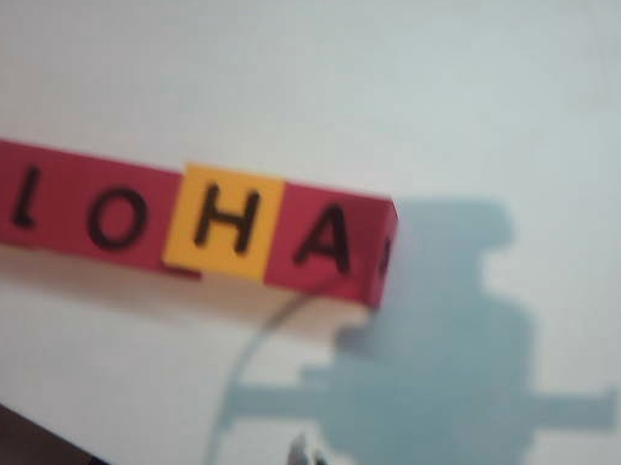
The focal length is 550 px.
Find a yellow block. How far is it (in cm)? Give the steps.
Location: (225, 216)
Edge pixels: (213, 271), (234, 172)
Apparent span = √((234 − 213)² + (271 − 172)²) = 101 px
Actual span ≈ 4.8 cm
Distance = focal length × actual span / apparent span = 550 × 4.8 / 101 = 26.1 cm
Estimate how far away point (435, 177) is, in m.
0.302
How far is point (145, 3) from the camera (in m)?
0.340
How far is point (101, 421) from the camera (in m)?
0.306
